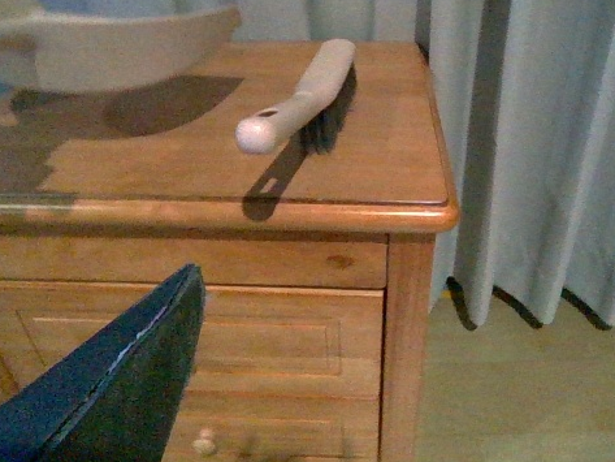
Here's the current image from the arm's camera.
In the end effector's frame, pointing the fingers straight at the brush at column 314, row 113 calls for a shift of 5.0 centimetres to the left and 9.0 centimetres down.
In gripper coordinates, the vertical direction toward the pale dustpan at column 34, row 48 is down.
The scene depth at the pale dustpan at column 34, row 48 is 35.2 centimetres.
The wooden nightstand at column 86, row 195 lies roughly 37.4 centimetres from the fingertips.
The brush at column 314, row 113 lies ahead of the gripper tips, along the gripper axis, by 28.2 centimetres.
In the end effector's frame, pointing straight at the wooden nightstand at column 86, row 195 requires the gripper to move down.
